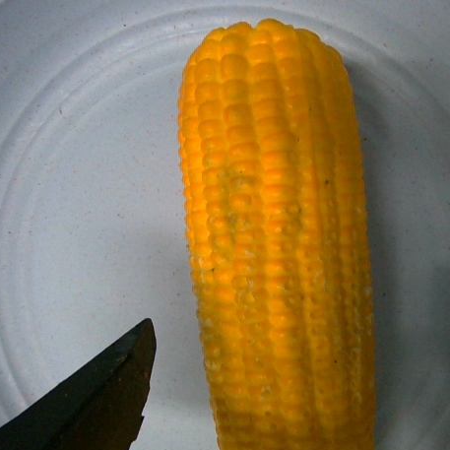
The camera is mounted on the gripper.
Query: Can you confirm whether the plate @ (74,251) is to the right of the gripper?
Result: nope
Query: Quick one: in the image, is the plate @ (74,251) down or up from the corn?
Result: down
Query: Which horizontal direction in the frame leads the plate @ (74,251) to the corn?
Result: right
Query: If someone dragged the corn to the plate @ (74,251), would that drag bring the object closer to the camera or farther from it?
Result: farther
